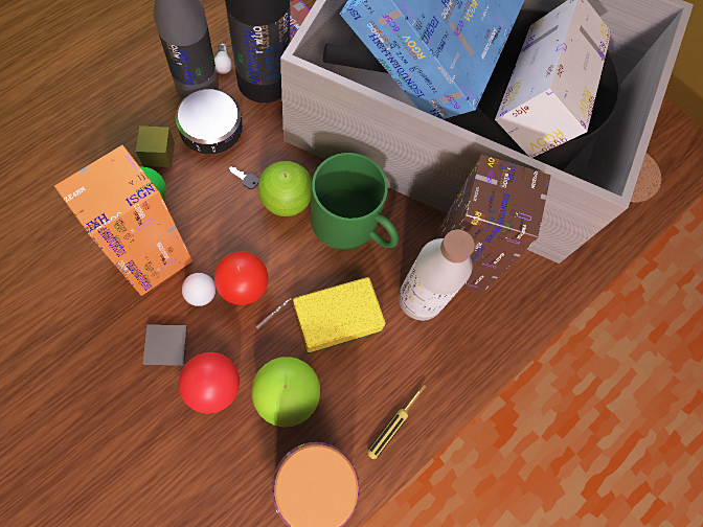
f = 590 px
Q1. Which is the more distant of the bottle located at x=436, y=275 and the spot at pixel x=36, y=244?
A1. The spot at pixel x=36, y=244.

Q2. I need to know which is nearer the camera, the ball located at x=199, y=289 or the jar located at x=315, y=486.
A2. The jar.

Q3. does the spot at pixel x=453, y=245 sit further than 140 centimetres away from the lens
Return a boolean.
A3. False

Q4. Compare the depth of the spot at pixel x=541, y=116 and the cube located at x=155, y=146. Which is farther?
A4. The cube located at x=155, y=146.

Q5. The spot at pixel x=605, y=221 — depth? (in cm) No need to be exact. Write numbers in words.
A5. Sixty-five centimetres.

Q6. Estimate the distance that separates the jar located at x=315, y=486 and the cube located at x=155, y=146. (in cm) No need to be exact. Write numbers in words.
A6. Forty-six centimetres.

Q7. Of the spot at pixel x=435, y=226 and the spot at pixel x=481, y=0, which sits deeper in the scene?
A7. The spot at pixel x=435, y=226.

Q8. distance camera the spot at pixel x=255, y=289
(in cm) No need to be exact. Write numbers in words.
A8. Sixty-eight centimetres.

